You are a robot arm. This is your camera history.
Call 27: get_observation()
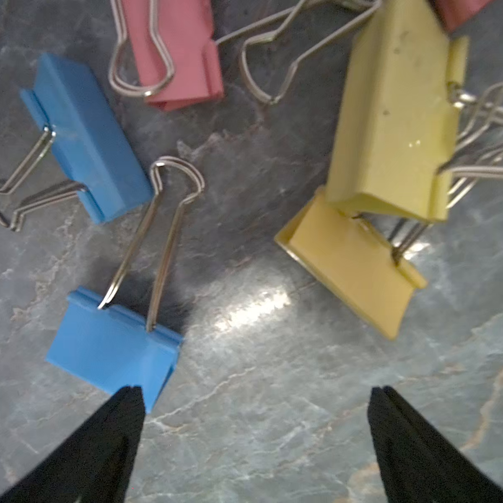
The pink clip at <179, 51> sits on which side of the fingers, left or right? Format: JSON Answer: {"answer": "left"}
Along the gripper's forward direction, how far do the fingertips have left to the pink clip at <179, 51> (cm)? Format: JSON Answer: {"answer_cm": 3.8}
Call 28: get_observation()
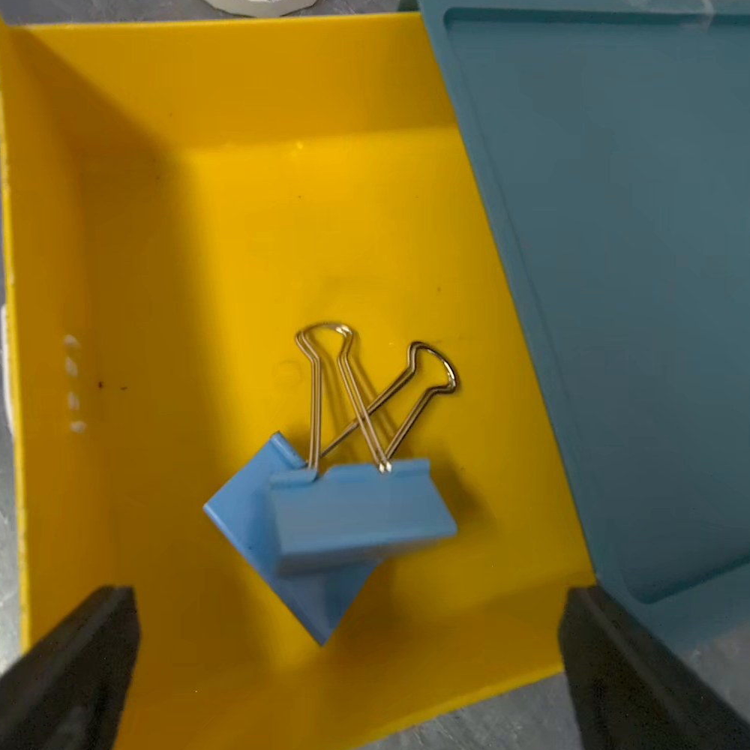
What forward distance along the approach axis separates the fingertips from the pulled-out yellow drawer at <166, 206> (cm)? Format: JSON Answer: {"answer_cm": 13.3}
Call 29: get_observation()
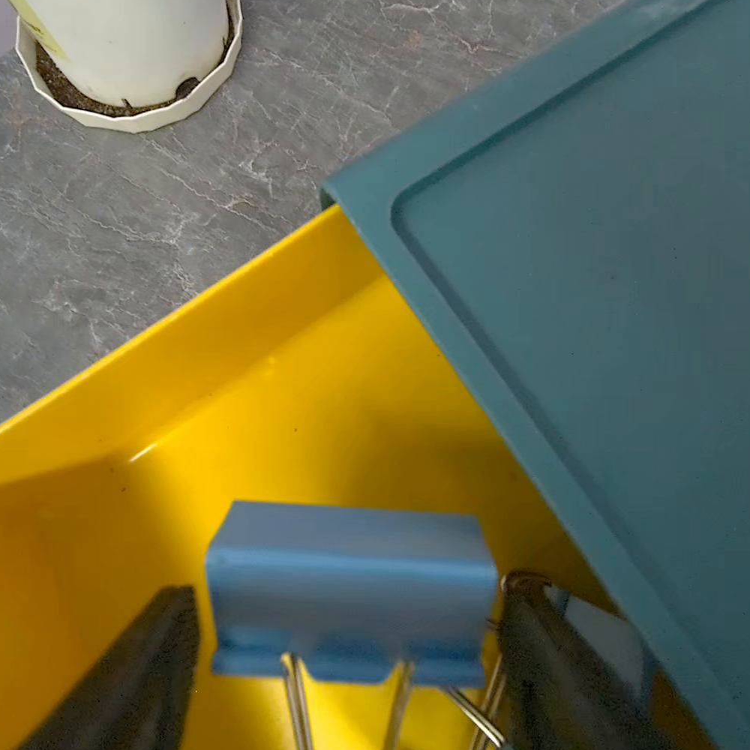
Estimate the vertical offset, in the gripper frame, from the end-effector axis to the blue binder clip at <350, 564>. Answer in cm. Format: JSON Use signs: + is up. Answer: {"up_cm": 1.5}
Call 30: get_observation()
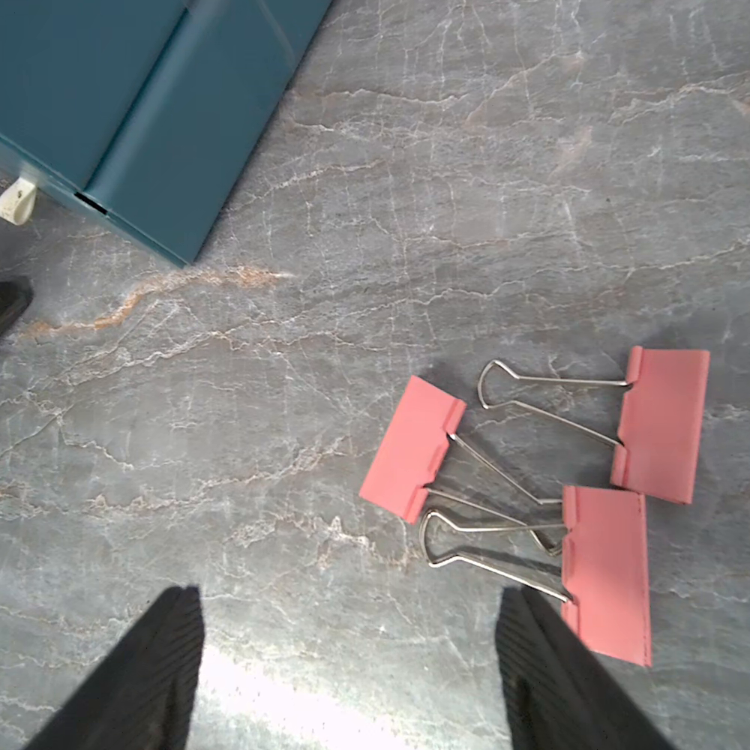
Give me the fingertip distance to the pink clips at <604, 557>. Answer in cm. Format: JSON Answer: {"answer_cm": 12.2}
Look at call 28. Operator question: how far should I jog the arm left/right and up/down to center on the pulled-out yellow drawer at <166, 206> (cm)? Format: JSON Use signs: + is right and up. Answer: {"right_cm": -7.1, "up_cm": 4.1}
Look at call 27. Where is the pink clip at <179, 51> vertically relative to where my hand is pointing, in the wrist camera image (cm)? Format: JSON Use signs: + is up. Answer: {"up_cm": 9.8}
